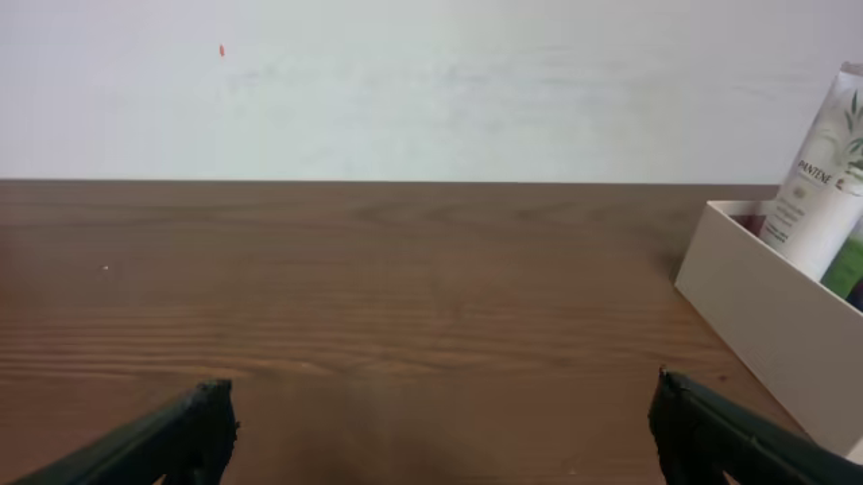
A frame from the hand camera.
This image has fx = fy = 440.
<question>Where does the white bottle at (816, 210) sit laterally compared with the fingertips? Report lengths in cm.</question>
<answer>26.5 to the right</answer>
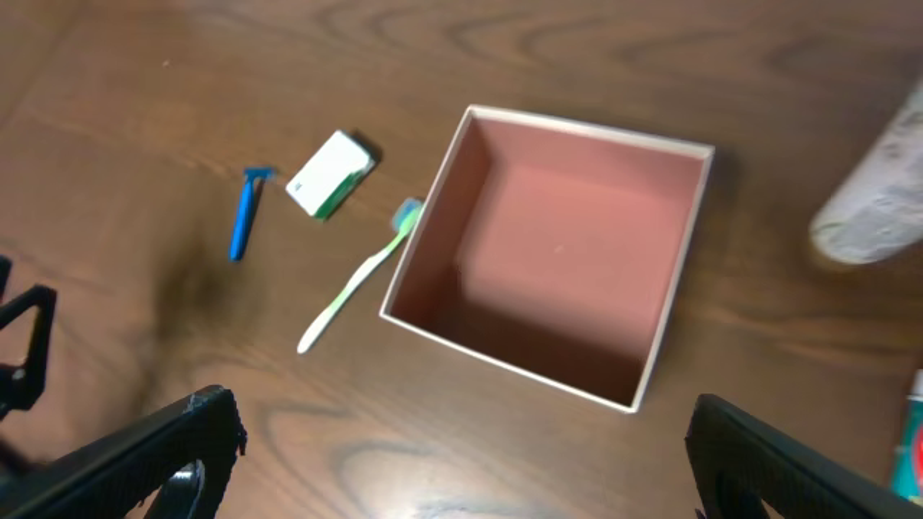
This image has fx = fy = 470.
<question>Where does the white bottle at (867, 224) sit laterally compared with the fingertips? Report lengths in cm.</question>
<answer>25.5 to the right</answer>
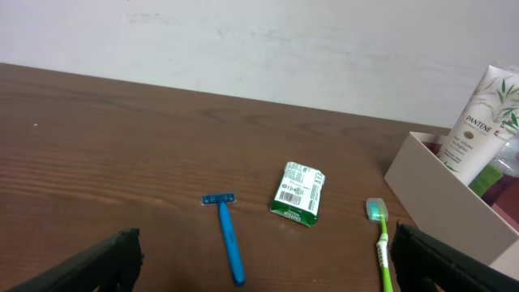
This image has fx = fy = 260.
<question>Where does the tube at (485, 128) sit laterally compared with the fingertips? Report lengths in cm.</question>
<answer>25.8 to the right</answer>
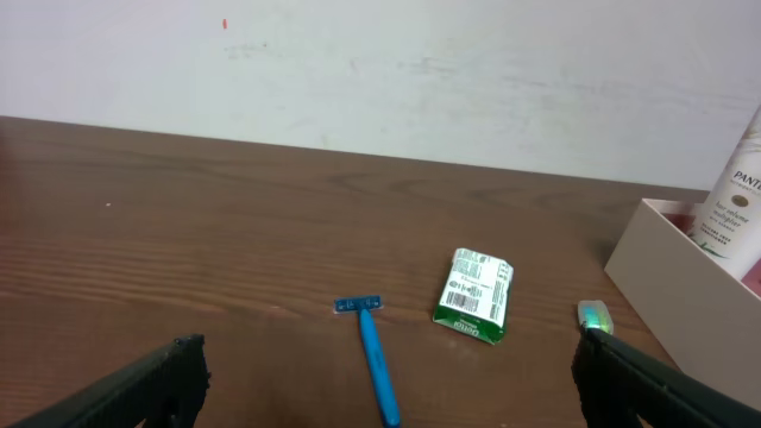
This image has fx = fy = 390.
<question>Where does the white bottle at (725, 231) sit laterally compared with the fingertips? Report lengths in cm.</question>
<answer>27.2 to the right</answer>
